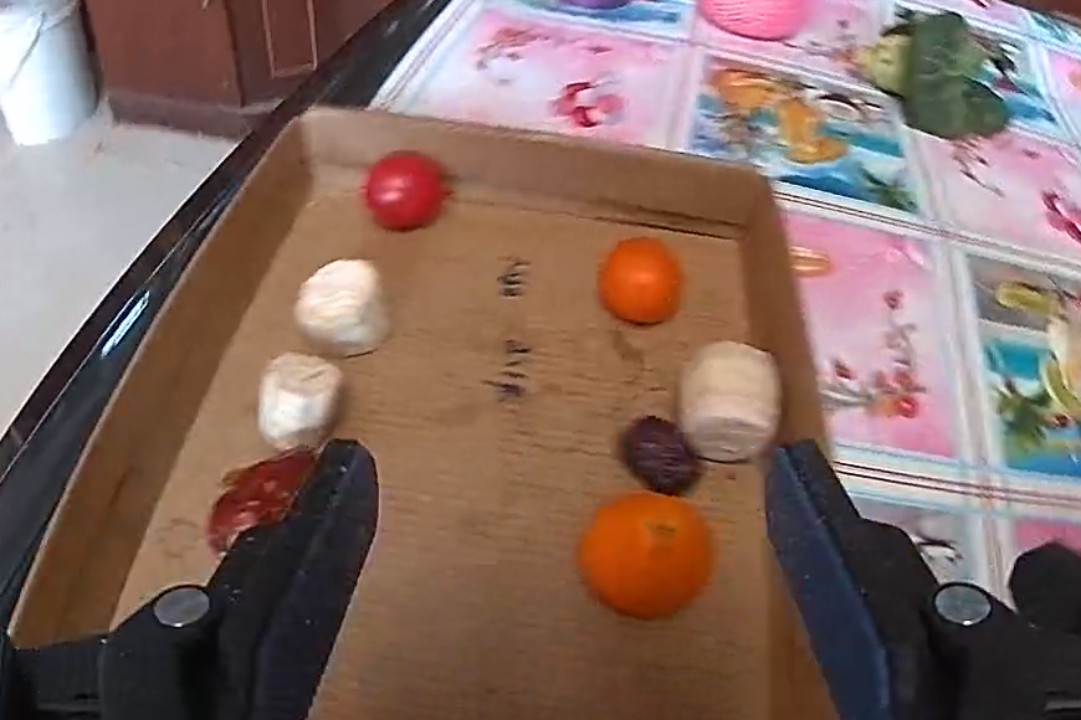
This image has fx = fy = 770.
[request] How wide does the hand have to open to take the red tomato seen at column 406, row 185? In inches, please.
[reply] 1.3 in.
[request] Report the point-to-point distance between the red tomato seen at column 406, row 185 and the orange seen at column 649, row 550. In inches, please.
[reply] 7.0 in.
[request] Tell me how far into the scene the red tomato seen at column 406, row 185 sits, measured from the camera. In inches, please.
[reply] 11.9 in.
